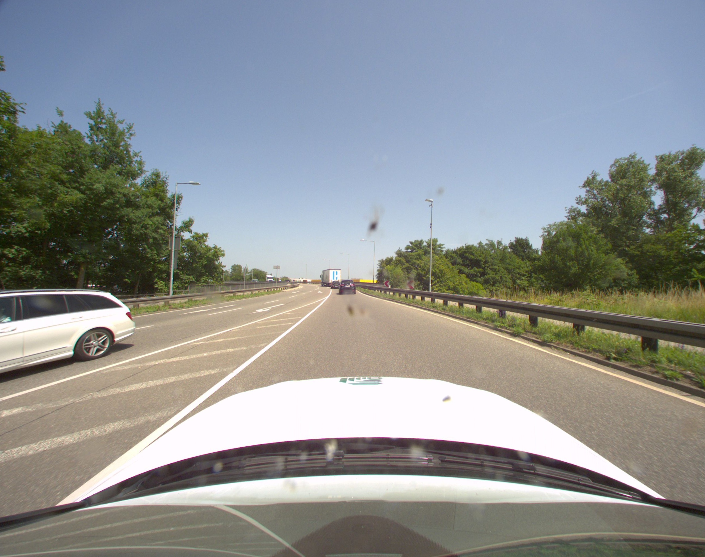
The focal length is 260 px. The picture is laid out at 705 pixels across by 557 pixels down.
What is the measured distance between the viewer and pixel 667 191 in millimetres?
39440

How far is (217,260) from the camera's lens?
2524cm

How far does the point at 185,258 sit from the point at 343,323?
21489 mm

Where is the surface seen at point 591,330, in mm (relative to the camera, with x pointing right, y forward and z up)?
(5133, 5795, -1151)

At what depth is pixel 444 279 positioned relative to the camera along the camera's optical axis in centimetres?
3404

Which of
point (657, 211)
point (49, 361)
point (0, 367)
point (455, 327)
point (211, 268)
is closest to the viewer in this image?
point (0, 367)

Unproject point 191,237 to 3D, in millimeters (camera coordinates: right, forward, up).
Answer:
(-16052, 25461, 3747)

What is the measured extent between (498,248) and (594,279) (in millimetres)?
15177

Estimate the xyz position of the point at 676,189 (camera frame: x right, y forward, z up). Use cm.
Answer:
(4507, 3731, 1219)

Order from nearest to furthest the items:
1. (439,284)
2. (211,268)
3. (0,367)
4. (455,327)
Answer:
(0,367)
(455,327)
(211,268)
(439,284)

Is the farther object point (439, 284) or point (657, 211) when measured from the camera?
point (657, 211)

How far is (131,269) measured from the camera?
2005cm

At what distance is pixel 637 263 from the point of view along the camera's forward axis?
1540 inches

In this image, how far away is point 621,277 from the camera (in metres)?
37.5

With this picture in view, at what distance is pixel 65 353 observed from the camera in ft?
16.0

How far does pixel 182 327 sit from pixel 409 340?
7540mm

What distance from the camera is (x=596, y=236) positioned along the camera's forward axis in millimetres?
36668

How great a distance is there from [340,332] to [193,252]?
2483 centimetres

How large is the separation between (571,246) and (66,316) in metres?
47.9

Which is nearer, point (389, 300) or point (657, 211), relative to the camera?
point (389, 300)

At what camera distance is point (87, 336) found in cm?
519

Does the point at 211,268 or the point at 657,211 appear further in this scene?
the point at 657,211

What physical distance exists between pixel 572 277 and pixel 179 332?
46.6m
